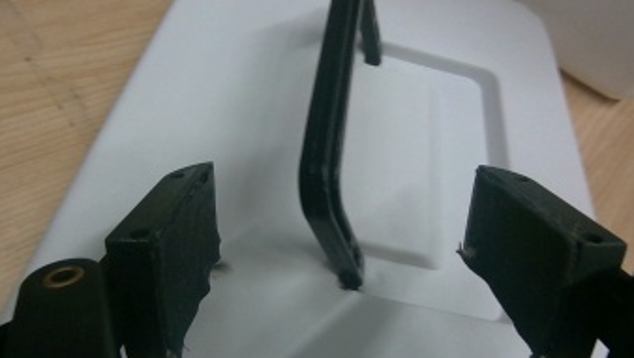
[INFO] the point at (415, 255) z-depth: 130 mm
[INFO] estimated 3D distance, the point at (546, 145) to the point at (319, 85): 114 mm
[INFO] distance between the point at (77, 285) and the point at (75, 66): 142 mm
